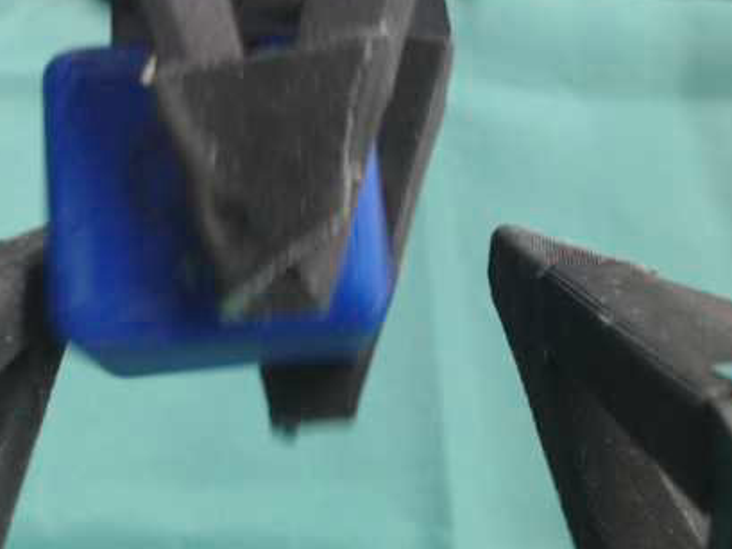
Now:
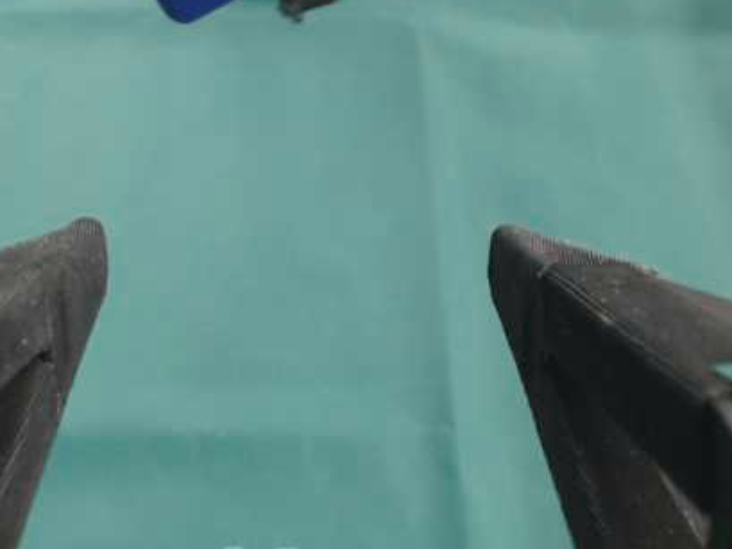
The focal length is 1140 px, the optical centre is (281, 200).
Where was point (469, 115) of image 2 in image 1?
[467, 187]
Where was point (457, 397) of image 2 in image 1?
[454, 496]
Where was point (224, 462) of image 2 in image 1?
out of view
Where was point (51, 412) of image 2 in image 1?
on the gripper
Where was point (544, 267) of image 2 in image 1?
on the gripper
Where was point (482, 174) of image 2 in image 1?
[480, 251]
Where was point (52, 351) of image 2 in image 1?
on the gripper
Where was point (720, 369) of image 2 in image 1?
on the gripper
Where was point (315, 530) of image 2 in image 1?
out of view
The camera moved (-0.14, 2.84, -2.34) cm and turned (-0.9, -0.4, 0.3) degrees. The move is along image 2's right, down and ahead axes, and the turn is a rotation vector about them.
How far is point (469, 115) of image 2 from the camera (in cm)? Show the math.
Match in image 1: (467, 187)
Lens distortion: small
Without the rotation = (467, 187) rotated by (0.9, 0.4, -0.3) degrees = (475, 168)
Shift in y = 168 - 115 = 53 px
Pixels from centre = 168 - 200 = -32 px
Depth = (focal length · move down - pixels from centre · move ahead) / shift = (1140 · 2.84 - (-32) · (-2.34)) / 53 = (3237.6 - 74.88) / 53 = 3162.72 / 53 = 59.7 cm
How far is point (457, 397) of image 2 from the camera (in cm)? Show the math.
Match in image 1: (454, 496)
Lens distortion: small
Without the rotation = (454, 496) rotated by (0.9, 0.4, -0.3) degrees = (463, 476)
Shift in y = 476 - 397 = 79 px
Pixels from centre = 476 - 200 = 276 px
Depth = (focal length · move down - pixels from centre · move ahead) / shift = (1140 · 2.84 - 276 · (-2.34)) / 79 = (3237.6 - (-645.84)) / 79 = 3883.44 / 79 = 49.2 cm
